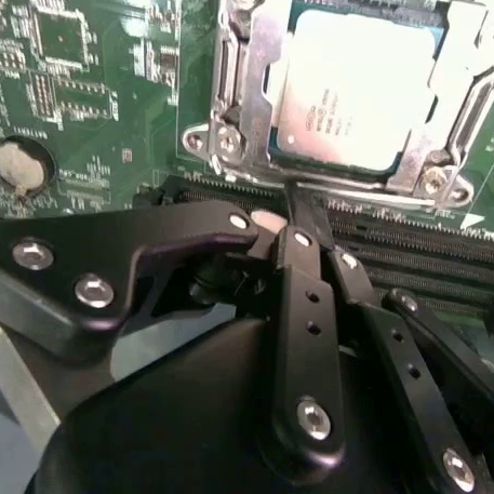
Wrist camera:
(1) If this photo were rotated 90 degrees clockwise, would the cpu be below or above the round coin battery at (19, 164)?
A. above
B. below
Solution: B.
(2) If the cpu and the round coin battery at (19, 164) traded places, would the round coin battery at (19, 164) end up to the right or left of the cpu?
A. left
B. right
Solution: B.
